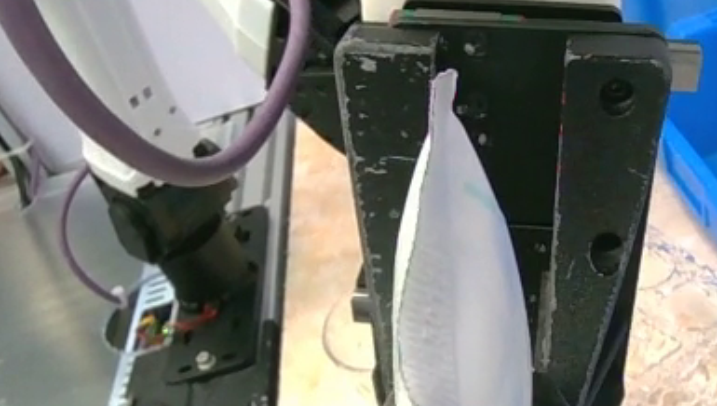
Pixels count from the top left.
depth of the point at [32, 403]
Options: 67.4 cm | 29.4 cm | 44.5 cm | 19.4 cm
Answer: 67.4 cm
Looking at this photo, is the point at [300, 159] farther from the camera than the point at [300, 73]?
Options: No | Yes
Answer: Yes
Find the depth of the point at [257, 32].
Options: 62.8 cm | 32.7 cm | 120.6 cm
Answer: 32.7 cm
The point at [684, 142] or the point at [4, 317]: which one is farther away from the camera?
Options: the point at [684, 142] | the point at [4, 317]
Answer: the point at [4, 317]
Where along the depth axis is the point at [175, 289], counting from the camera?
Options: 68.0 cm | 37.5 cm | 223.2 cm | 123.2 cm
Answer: 68.0 cm
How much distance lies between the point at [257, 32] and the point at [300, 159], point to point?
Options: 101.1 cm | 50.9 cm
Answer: 50.9 cm
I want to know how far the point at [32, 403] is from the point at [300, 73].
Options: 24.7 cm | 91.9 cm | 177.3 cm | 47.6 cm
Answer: 47.6 cm
